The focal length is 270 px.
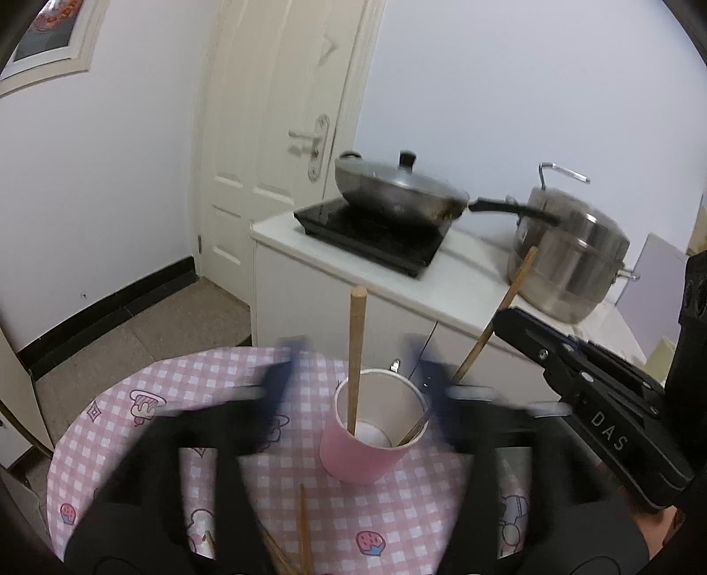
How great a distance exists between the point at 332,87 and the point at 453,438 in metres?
1.009

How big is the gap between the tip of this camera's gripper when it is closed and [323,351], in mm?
442

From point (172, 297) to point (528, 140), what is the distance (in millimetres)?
1815

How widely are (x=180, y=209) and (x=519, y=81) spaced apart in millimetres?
1703

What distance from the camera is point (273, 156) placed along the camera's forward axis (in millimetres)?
1009

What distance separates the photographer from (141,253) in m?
1.176

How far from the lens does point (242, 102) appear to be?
3.177 feet

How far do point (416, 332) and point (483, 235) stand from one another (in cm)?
50.6

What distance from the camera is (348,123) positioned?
0.824 meters

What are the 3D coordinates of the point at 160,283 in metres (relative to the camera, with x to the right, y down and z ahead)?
(-1.182, 0.063, 1.356)

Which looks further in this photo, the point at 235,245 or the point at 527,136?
the point at 235,245

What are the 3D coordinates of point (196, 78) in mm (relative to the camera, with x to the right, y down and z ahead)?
(-838, -1025, 988)

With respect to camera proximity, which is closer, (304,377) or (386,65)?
(304,377)

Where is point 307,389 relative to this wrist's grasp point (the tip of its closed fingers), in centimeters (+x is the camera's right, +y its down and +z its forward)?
(-5.9, 10.8, 18.3)

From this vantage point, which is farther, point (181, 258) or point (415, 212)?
point (181, 258)

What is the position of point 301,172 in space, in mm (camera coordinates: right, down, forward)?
(-205, -384, 982)

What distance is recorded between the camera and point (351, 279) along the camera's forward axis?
1.493 feet

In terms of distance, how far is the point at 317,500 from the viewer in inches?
7.63

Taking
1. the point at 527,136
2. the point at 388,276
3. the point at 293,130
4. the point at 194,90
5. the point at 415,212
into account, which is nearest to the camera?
the point at 388,276

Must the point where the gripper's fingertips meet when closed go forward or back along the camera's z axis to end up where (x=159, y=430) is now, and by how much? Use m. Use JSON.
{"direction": "back", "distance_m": 0.077}

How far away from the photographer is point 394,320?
1.467 feet

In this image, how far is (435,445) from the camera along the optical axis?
0.884 feet

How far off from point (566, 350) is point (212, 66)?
1612mm

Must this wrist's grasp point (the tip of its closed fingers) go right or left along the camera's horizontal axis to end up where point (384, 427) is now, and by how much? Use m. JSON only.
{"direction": "right", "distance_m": 0.032}

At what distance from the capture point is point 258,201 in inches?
44.64

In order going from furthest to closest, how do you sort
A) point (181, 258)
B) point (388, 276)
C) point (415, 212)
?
1. point (181, 258)
2. point (415, 212)
3. point (388, 276)

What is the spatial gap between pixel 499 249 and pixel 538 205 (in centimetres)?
31.7
